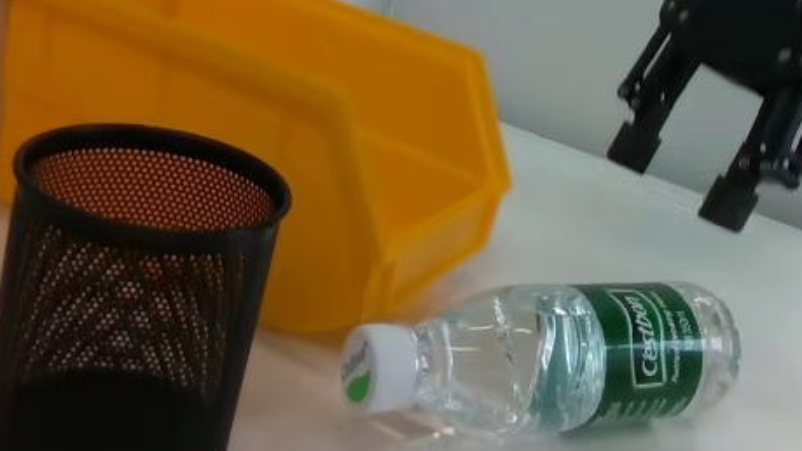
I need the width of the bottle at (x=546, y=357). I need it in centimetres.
6.1
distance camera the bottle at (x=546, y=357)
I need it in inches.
16.5
